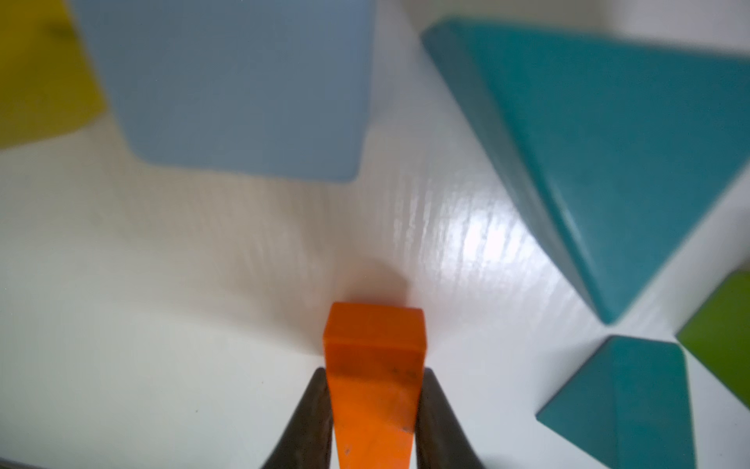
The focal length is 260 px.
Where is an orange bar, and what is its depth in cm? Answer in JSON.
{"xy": [373, 337], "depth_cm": 7.2}
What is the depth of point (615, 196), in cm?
3.6
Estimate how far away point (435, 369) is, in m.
0.11
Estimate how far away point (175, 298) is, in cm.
8.9
